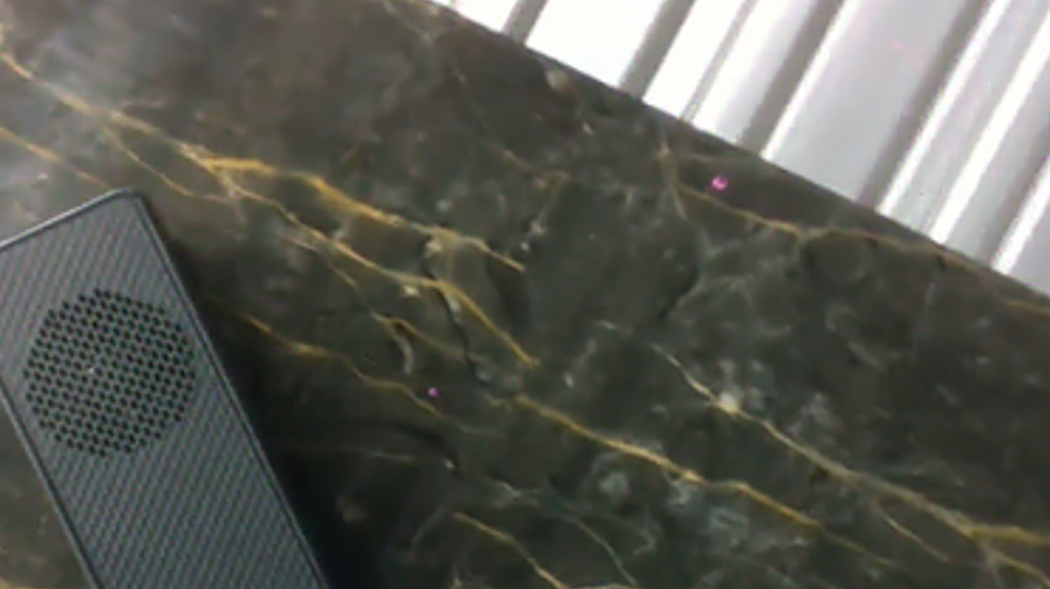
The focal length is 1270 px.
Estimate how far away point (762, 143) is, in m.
0.393
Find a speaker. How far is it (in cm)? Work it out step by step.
Pixel: (75, 304)
Edges: (95, 585), (281, 495)
Size in the image = sqrt((281 - 95)^2 + (585 - 495)^2) = 207 px
True size: about 5.5 cm
Depth = focal length * true size / size in the image = 1270 * 5.5 / 207 = 33.7 cm
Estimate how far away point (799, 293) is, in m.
0.393
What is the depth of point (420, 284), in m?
0.394
